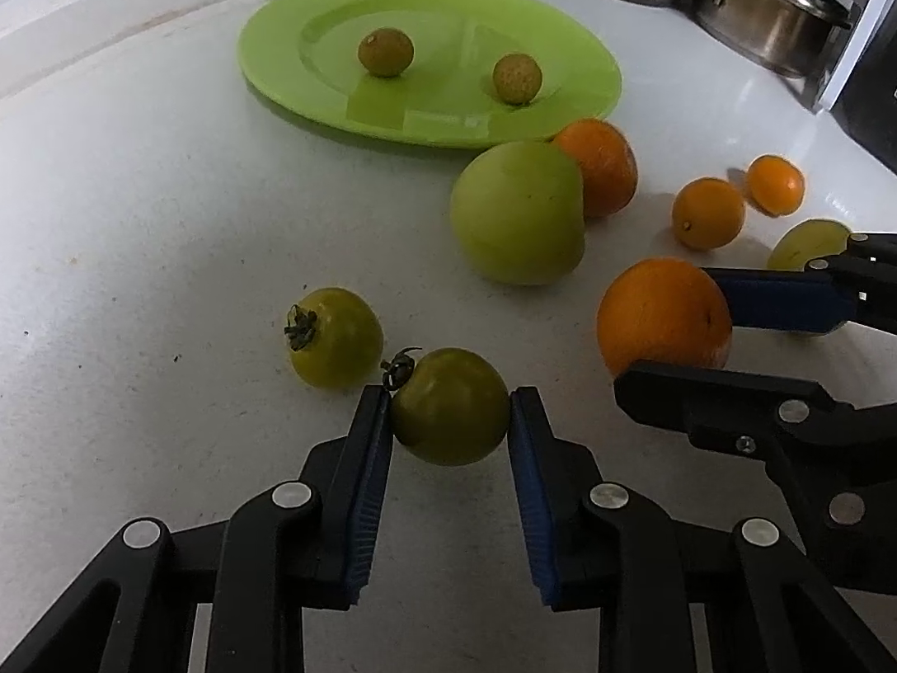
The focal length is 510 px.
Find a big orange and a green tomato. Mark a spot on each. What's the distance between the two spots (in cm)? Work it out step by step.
Big orange: pixel (663, 309), depth ≈ 12.5 cm
Green tomato: pixel (333, 331), depth ≈ 13.5 cm
Difference across the image ≈ 8.8 cm
Depth difference = 13.5 - 12.5 = 1.0 cm
Distance = √(difference across the image² + depth difference²) = √(8.8² + 1.0²) = 8.9 cm
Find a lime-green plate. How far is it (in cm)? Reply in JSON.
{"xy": [301, 44], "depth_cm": 26.1}
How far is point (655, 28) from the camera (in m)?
0.398
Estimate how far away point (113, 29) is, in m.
0.267
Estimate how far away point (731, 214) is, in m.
0.195
